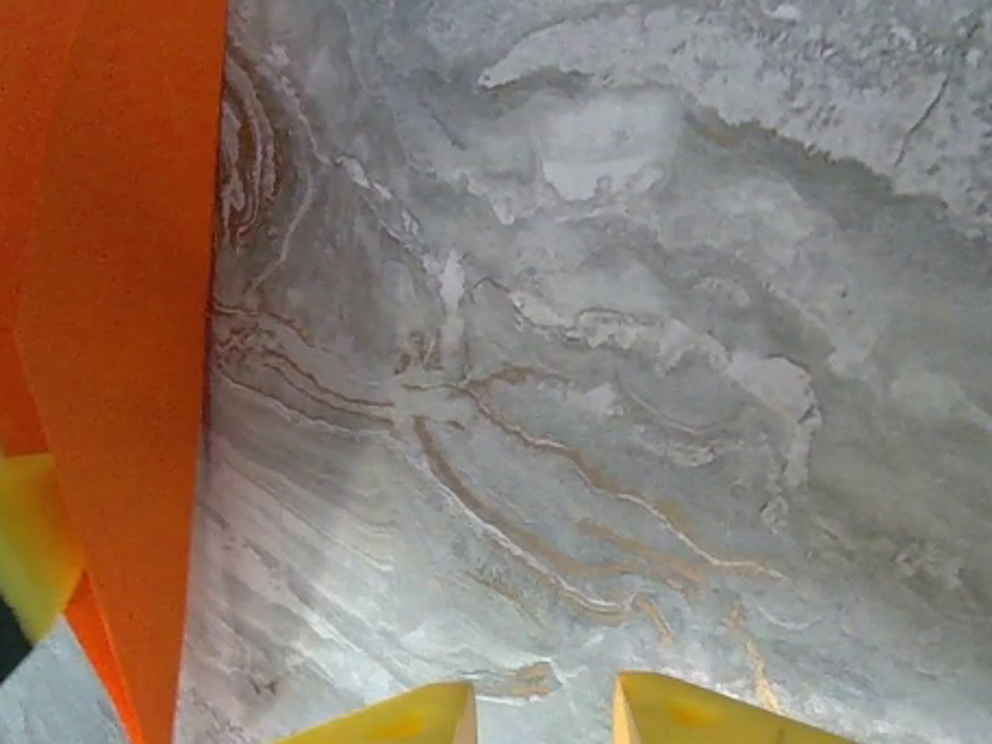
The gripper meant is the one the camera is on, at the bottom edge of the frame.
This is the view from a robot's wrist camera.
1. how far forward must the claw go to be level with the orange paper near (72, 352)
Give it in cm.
9.3 cm
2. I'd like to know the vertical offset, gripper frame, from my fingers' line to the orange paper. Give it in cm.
up by 0.6 cm
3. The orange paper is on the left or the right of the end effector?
left
